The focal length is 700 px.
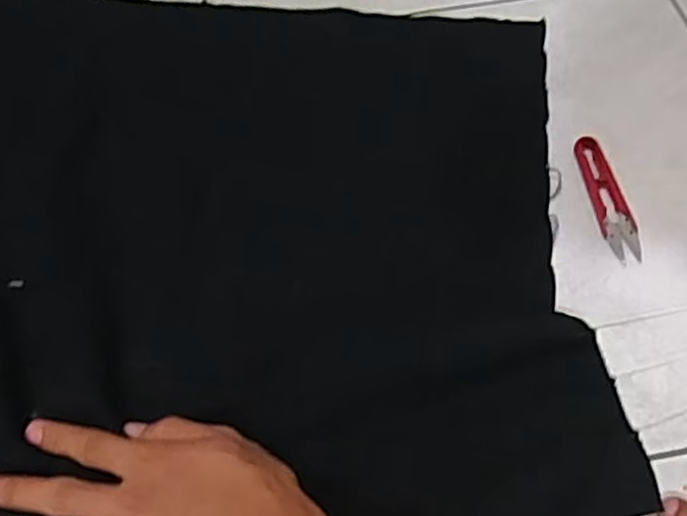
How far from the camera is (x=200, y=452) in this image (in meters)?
0.365

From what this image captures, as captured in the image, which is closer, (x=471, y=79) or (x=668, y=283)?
(x=668, y=283)

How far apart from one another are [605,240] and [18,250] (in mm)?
397

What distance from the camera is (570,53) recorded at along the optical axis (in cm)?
56.4

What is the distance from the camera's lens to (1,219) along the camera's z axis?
0.475 m

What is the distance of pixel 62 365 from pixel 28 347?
0.024 m

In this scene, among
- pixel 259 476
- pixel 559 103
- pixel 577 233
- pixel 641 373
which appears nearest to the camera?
pixel 259 476

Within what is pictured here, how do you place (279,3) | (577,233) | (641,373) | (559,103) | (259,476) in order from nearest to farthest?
(259,476) → (641,373) → (577,233) → (559,103) → (279,3)

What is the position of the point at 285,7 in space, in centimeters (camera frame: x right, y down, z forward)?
(-5.0, -21.5, 60.3)

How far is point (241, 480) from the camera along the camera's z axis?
35.3cm

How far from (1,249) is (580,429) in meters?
0.381

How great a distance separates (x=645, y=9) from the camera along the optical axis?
58.9cm

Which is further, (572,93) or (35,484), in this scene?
(572,93)

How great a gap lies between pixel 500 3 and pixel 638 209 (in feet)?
0.749

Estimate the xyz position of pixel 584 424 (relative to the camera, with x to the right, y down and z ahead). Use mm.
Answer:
(126, 86, 363)

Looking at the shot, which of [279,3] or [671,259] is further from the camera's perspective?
[279,3]

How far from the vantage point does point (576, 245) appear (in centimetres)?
46.7

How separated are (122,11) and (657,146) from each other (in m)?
0.454

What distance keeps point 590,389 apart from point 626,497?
0.187 feet

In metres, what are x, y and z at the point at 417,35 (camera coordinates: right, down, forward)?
(0.063, -0.188, 0.590)

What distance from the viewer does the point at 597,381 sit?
369mm

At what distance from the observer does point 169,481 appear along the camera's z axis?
1.173 feet

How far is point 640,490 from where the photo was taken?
1.104 ft
